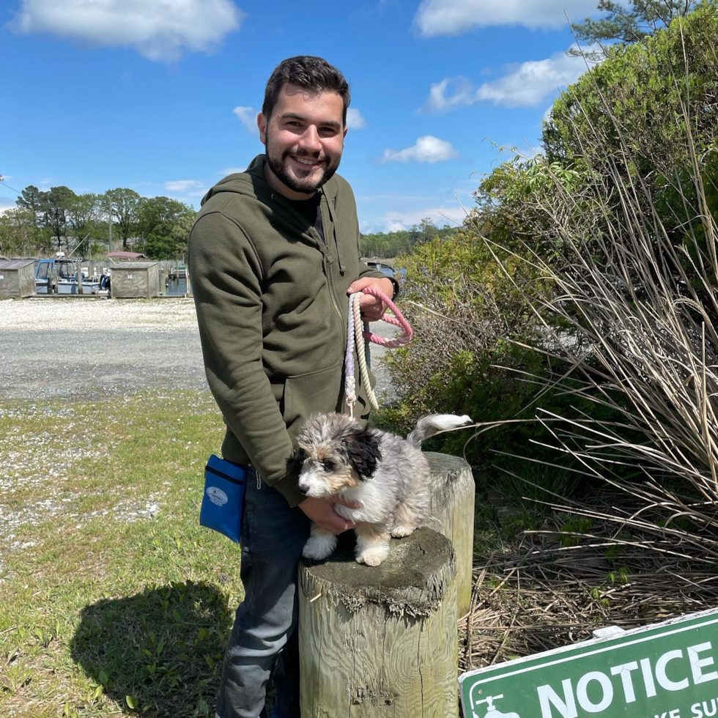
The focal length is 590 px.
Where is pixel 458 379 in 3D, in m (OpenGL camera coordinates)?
(0.97, -0.20, -5.82)

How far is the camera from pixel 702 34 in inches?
242

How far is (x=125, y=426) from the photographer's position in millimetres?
8867

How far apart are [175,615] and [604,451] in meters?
3.48

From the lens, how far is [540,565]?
4020 millimetres

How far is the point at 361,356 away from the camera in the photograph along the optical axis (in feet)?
8.95

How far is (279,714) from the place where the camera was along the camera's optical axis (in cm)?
309

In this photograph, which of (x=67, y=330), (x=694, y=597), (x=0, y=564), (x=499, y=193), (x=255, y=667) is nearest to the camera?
(x=255, y=667)

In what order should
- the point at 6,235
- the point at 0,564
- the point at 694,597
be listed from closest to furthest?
the point at 694,597 < the point at 0,564 < the point at 6,235

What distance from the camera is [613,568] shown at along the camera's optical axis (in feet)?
12.6

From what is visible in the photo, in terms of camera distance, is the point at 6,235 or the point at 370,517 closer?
the point at 370,517

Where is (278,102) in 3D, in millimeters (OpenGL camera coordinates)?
(-331, 1049, -2426)

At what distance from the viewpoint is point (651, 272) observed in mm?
4820

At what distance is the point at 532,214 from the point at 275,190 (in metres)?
3.60

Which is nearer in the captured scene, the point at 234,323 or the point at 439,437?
the point at 234,323

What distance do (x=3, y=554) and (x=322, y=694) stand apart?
3.89m

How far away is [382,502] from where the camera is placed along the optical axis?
2.46 m

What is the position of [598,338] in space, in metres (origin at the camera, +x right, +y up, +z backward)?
(1.44, 0.12, -3.58)

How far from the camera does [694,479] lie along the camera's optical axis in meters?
3.20

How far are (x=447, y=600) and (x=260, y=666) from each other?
3.10 ft

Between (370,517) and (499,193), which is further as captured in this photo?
(499,193)

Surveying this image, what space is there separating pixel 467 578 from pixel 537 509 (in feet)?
5.05

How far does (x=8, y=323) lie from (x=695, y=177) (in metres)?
24.2
